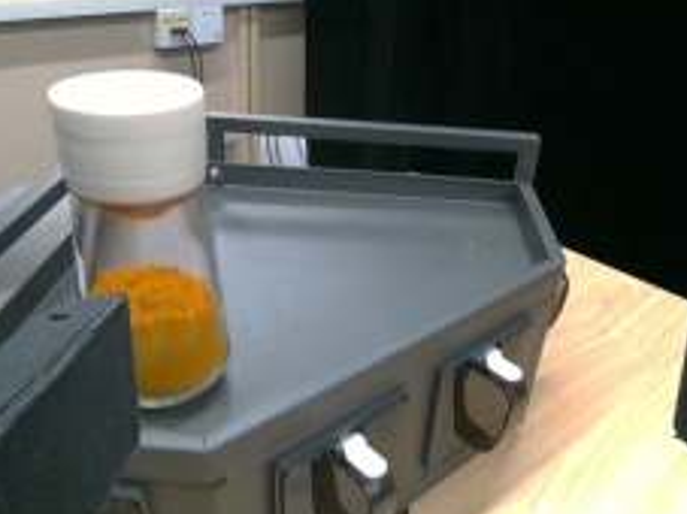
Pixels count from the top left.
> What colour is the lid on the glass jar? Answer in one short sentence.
The lid is white.
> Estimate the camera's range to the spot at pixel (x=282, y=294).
About 0.345 metres.
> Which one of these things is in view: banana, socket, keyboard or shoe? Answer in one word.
Socket
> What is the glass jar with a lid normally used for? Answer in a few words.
Storing powders or spices
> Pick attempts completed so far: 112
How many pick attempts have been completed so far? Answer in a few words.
112 pick attempts
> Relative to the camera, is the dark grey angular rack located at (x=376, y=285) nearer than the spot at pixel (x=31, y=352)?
no
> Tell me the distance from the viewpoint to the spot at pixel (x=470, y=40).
It's roughly 1.191 metres from the lens.
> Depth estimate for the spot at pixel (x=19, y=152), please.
Approximately 1.634 metres.
